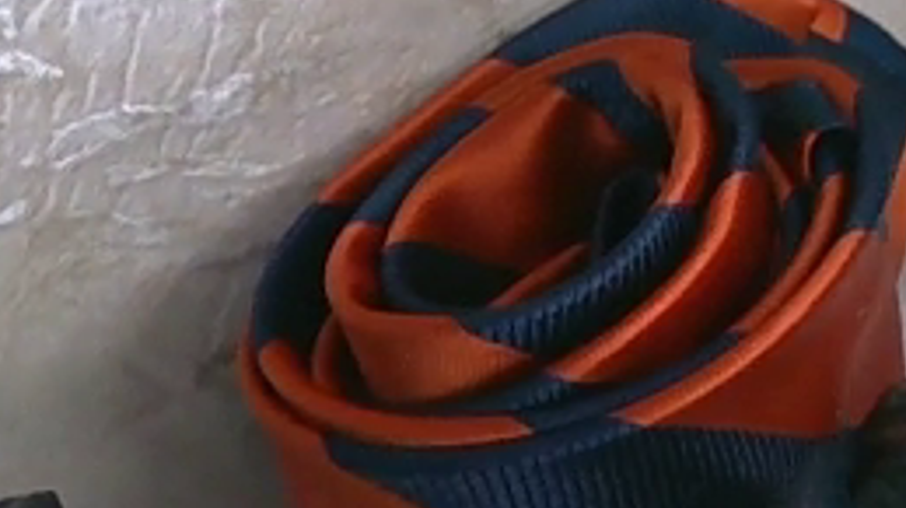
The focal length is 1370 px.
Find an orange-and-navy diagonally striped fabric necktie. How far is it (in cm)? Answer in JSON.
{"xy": [571, 324], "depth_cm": 13.5}
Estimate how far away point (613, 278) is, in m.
0.136
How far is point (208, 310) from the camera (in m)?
0.168
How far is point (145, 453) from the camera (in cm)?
16.7
